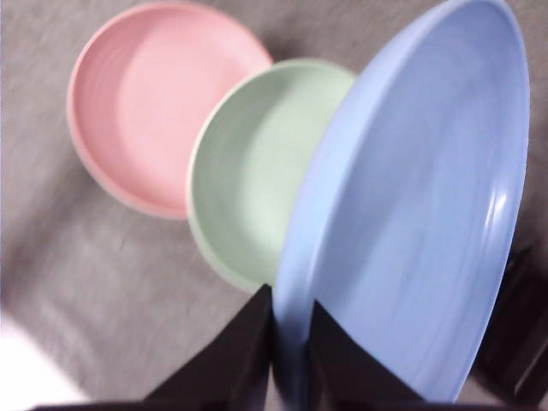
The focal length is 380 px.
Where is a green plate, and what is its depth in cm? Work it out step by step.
Pixel: (261, 134)
Edge pixels: (214, 267), (295, 60)
Size in pixels = sqrt((295 - 214)^2 + (267 - 60)^2) = 222 px
Physical size ≈ 16.7 cm
Depth = focal length * physical size / size in pixels = 380 * 16.7 / 222 = 28.6 cm
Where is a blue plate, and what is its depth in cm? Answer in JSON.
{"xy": [398, 240], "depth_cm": 19.1}
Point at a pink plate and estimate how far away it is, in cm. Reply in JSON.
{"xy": [152, 73], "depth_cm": 36.4}
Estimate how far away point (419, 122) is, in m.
0.168
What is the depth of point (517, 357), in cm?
30.5
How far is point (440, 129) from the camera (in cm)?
18.6
